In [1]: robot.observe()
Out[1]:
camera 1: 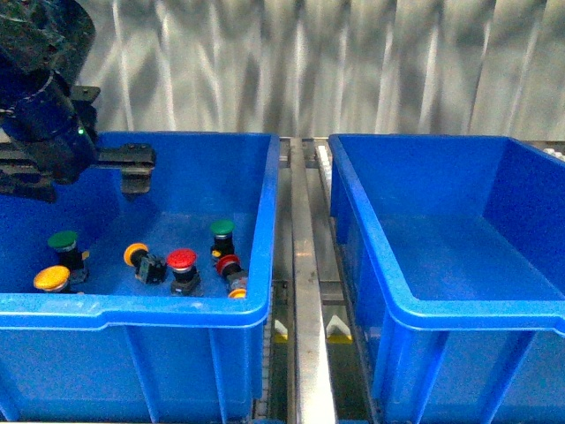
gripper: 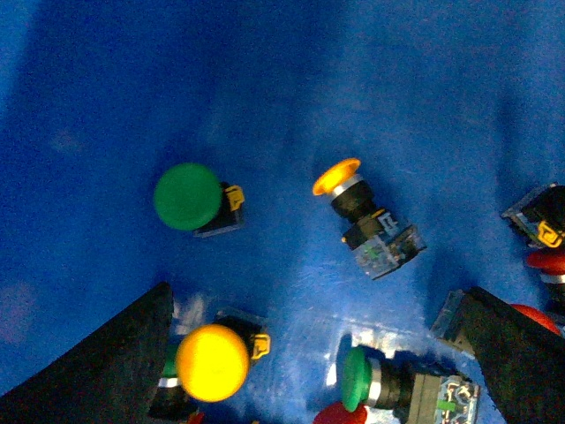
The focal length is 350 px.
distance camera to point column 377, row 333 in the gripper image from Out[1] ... 23 centimeters
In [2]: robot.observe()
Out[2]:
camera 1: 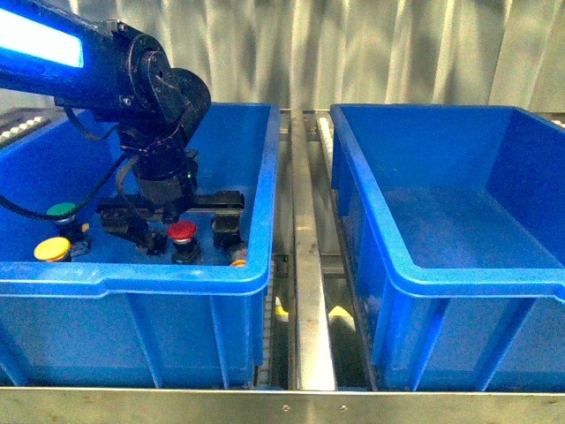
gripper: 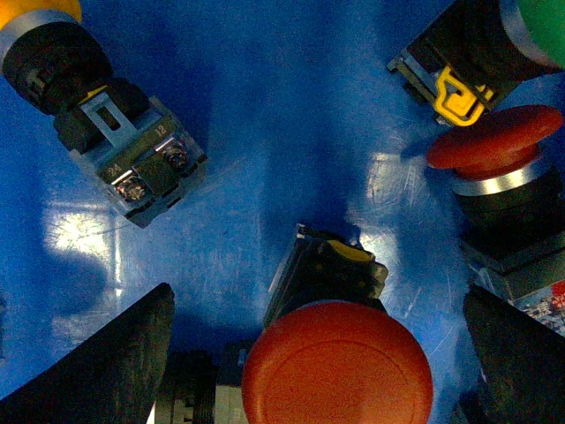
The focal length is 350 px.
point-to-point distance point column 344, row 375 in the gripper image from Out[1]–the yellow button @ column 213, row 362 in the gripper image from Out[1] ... 9 centimeters
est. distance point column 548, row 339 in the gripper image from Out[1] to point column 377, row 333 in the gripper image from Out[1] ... 17 centimeters
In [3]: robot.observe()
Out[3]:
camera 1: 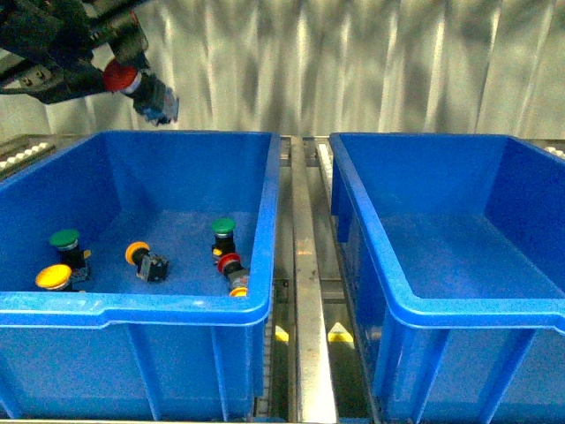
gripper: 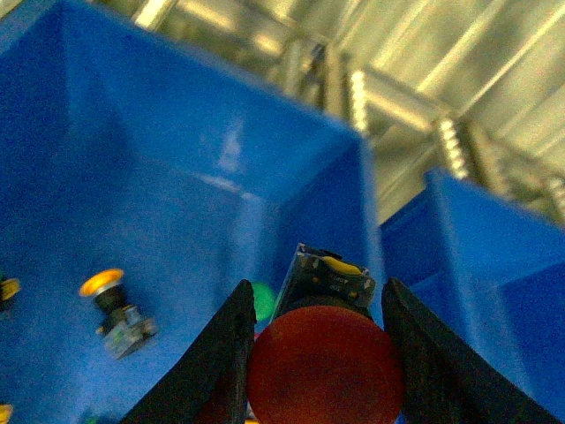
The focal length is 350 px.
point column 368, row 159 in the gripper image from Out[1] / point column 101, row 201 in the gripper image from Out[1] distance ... 20 centimeters
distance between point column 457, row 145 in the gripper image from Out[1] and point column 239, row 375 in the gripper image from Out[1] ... 22 centimeters
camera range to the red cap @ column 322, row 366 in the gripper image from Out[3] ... 8 centimeters
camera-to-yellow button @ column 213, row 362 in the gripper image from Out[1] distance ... 18 centimeters
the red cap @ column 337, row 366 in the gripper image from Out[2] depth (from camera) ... 6 centimeters
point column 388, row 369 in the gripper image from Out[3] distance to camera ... 8 centimeters
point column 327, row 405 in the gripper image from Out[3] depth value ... 8 centimeters
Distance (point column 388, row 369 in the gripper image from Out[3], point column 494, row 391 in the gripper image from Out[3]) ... 2 centimeters
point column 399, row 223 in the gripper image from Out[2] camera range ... 14 centimeters
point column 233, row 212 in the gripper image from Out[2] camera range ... 14 centimeters
